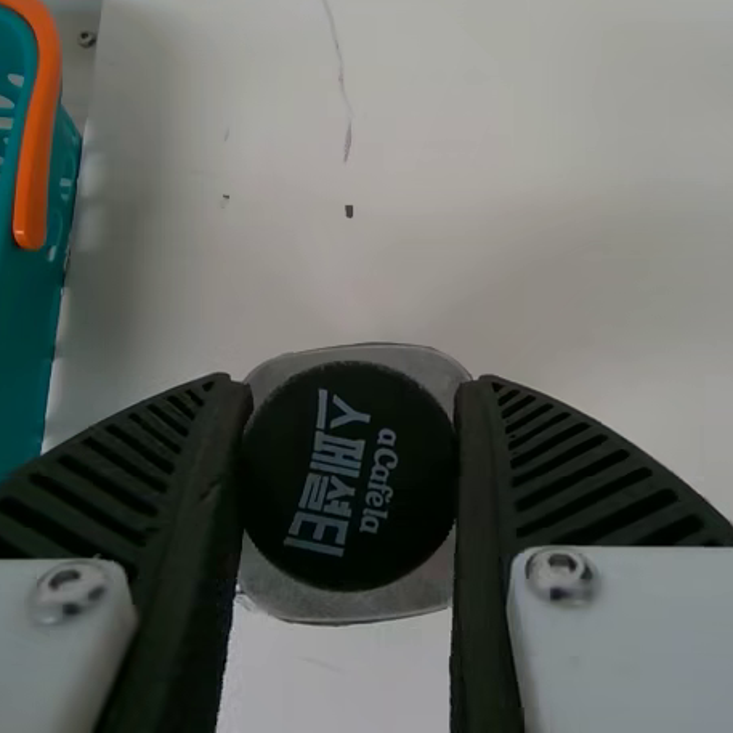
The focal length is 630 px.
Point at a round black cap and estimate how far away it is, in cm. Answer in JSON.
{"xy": [348, 461], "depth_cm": 10.6}
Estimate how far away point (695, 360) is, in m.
0.284
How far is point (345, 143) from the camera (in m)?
0.304
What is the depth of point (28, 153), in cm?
22.9
